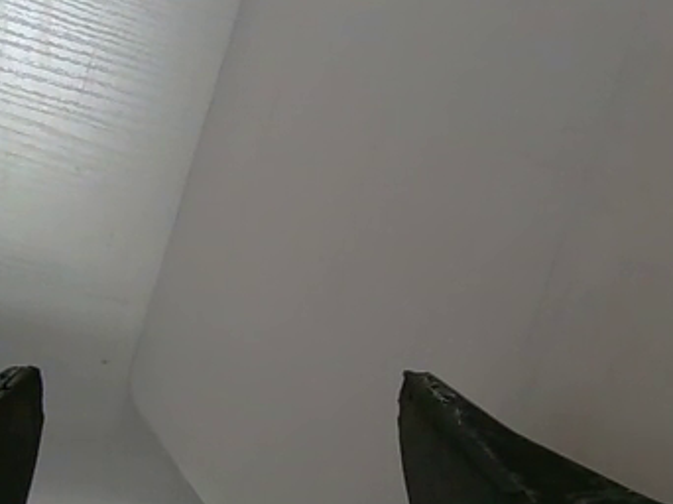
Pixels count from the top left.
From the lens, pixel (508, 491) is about 0.088m away.
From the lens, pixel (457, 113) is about 0.184m away.
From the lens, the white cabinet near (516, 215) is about 0.160m away.
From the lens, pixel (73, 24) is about 0.316m away.
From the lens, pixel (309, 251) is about 0.231m away.
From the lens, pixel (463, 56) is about 0.187m away.
